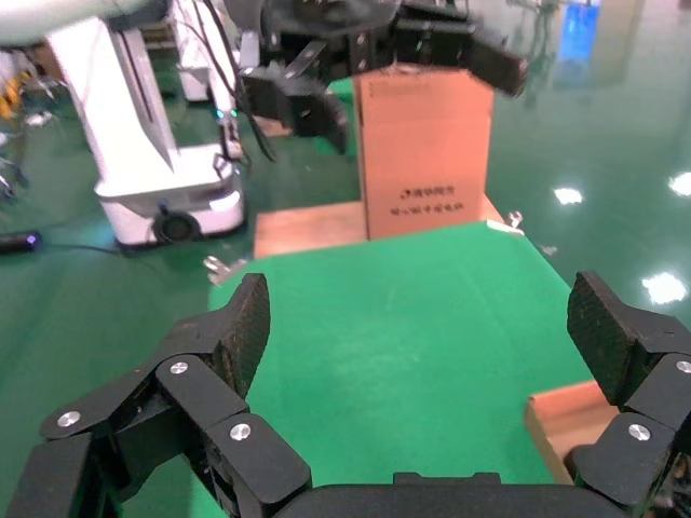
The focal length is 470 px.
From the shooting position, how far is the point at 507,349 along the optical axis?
0.686m

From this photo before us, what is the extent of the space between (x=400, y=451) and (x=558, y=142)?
92.76 inches

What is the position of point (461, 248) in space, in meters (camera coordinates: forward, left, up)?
(0.896, -0.226, 0.020)

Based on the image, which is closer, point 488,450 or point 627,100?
point 488,450

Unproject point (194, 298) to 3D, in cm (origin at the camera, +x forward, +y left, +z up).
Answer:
(192.1, 58.7, -15.7)

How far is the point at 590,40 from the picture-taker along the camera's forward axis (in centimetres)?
388.8

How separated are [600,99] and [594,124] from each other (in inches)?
16.57

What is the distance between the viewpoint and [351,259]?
897 millimetres

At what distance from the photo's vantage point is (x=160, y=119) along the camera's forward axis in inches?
83.91

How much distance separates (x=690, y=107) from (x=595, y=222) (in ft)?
5.112

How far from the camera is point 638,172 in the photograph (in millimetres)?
2146

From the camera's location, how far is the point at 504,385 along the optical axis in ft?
2.081

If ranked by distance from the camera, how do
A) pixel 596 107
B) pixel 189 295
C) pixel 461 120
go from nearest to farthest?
pixel 461 120, pixel 189 295, pixel 596 107

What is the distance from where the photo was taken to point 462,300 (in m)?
0.781

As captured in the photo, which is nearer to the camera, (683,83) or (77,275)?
(77,275)

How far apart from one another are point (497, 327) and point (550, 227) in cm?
133.4

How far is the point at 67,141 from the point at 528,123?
3.053 m

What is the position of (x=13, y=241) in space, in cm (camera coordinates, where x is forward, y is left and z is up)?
(224.4, 147.4, 7.8)

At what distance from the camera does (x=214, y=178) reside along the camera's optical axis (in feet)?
6.833

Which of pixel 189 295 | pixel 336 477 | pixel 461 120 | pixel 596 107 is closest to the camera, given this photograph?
pixel 336 477

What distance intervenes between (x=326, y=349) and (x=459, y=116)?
3.172 feet

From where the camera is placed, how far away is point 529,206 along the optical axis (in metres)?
2.015
